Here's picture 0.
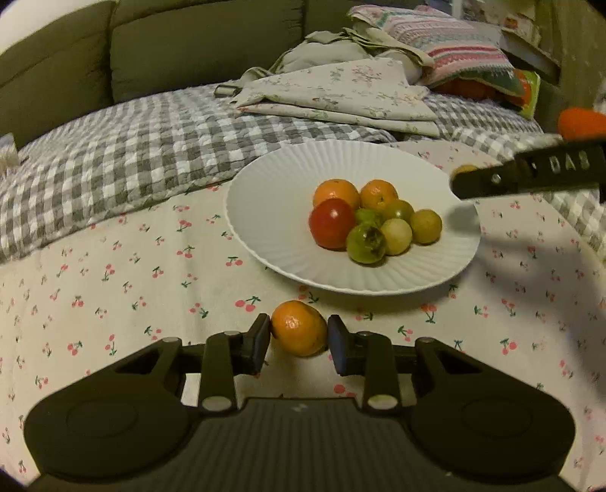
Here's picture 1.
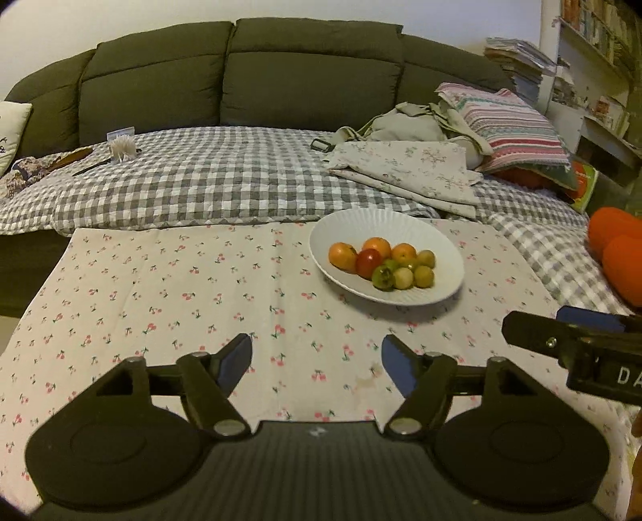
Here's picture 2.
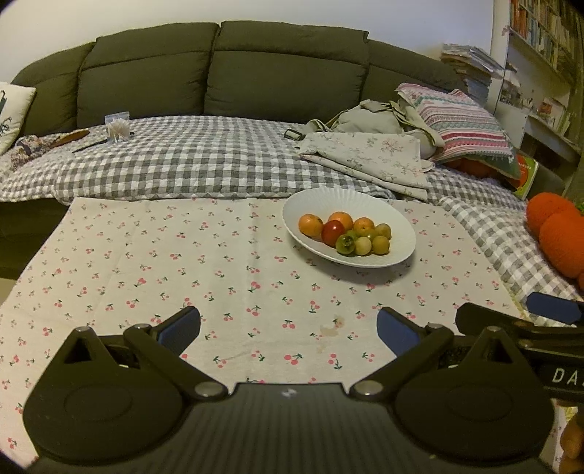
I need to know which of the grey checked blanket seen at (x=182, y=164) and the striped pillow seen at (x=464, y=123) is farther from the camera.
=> striped pillow
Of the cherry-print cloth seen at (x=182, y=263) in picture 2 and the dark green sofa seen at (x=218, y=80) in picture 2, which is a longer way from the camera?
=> dark green sofa
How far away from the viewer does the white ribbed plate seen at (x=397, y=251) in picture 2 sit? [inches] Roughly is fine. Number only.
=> 15
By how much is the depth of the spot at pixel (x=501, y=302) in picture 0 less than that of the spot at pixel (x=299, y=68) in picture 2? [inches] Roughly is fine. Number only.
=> 26
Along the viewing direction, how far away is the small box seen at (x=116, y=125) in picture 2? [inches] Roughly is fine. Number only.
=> 22
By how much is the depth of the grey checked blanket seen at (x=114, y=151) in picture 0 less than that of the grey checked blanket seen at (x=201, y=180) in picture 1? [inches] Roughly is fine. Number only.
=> 8
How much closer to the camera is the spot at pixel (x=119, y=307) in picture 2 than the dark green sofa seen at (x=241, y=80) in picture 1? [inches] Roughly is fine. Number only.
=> 21
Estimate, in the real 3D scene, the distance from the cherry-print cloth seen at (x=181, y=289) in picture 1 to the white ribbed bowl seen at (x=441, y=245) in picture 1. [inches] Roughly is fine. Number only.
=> 15
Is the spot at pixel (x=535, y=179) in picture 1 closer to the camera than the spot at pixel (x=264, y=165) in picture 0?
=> No
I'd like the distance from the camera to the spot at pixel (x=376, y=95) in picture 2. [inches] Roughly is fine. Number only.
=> 36
